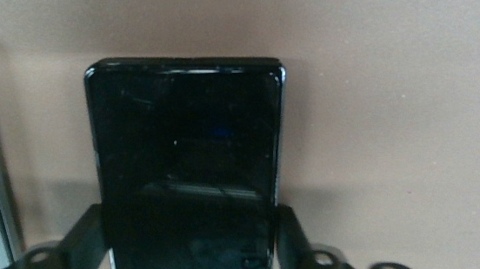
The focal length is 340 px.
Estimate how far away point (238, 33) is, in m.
0.119
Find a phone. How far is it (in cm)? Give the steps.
Pixel: (186, 128)
Edges: (99, 180), (276, 180)
Apparent size = 276 - 99 = 177 px
Real size ~ 6.7 cm
Depth = focal length * real size / apparent size = 340 * 6.7 / 177 = 12.9 cm
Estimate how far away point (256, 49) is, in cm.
12.1
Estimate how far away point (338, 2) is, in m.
0.114
